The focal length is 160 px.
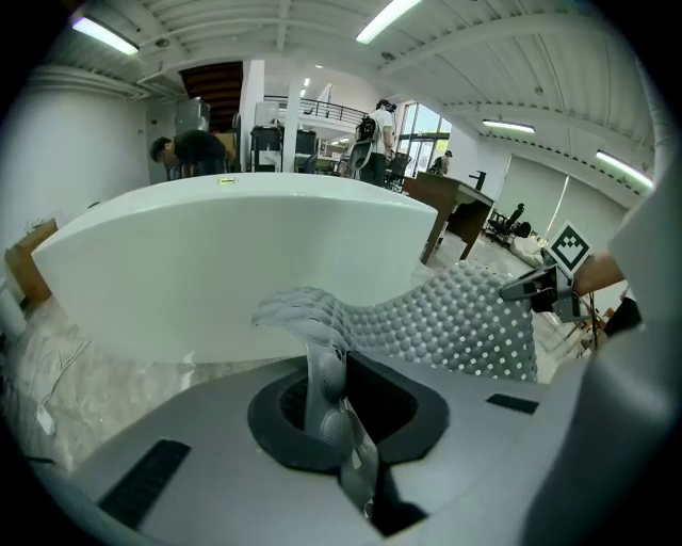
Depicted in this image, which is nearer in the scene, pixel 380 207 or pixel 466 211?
pixel 380 207

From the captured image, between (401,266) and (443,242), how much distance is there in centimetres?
203.2

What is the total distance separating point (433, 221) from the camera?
396 mm

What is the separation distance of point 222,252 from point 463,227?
2.132 meters

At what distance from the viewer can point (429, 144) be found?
453.2cm

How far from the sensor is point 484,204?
1.283 metres

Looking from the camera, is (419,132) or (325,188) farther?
(419,132)

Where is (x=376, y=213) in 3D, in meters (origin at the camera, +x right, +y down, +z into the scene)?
(0.073, -0.126, 0.325)

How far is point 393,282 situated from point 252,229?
0.407 metres

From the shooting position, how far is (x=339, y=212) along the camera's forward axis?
0.297 metres

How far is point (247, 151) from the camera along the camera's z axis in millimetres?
2410

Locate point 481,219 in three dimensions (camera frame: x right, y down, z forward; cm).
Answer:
(147.9, -57.6, 135.2)

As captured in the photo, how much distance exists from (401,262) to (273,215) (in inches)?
13.86

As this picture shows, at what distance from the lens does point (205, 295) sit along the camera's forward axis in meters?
0.301

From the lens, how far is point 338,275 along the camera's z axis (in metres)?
0.394

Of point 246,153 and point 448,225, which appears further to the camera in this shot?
point 246,153

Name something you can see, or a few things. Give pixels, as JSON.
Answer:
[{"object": "mat", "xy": [457, 319]}]

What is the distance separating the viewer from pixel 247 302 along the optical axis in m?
0.353
